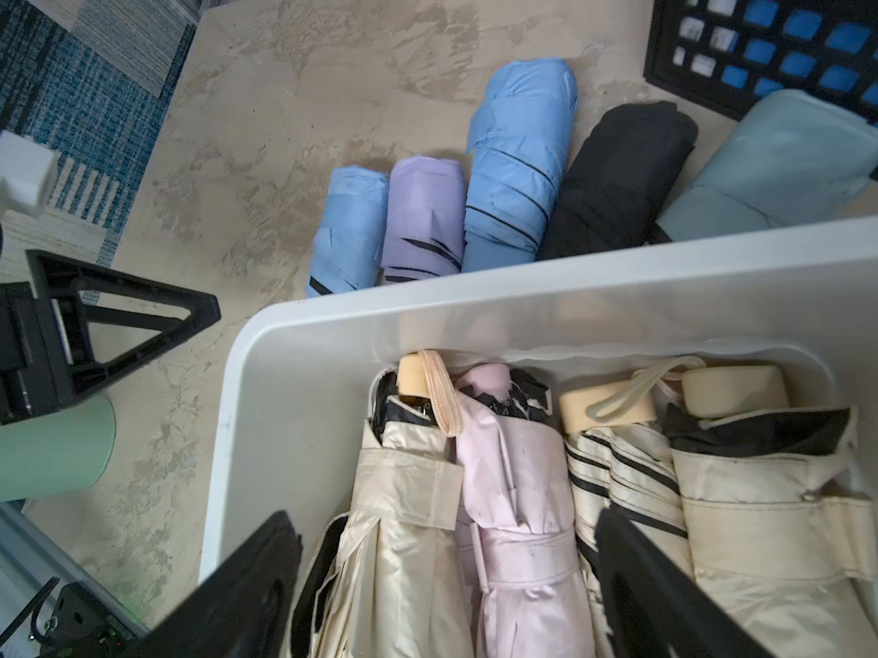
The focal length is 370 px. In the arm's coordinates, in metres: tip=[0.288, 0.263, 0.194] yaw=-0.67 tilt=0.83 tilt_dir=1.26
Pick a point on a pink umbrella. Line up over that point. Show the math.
Pink umbrella: at (517, 484)
Spot straight below the gripper: (524, 493)
Error right in the image ≈ -0.003 m
Error up in the image ≈ 0.004 m
Image right, in the arm's axes = (cos(yaw), sin(yaw)) = (cos(-0.67), sin(-0.67)) = (0.784, -0.621)
Image up, in the arm's axes = (-sin(yaw), cos(yaw)) = (0.621, 0.784)
Move = error right × image right + error up × image up = -0.003 × (0.784, -0.621) + 0.004 × (0.621, 0.784) = (0.000, 0.005) m
Target = tip + move = (0.288, 0.263) + (0.000, 0.005) = (0.288, 0.268) m
Distance to move = √(0.000² + 0.005²) = 0.005 m
Lined up before moving (within 0.02 m)? 0.005 < 0.02, so yes
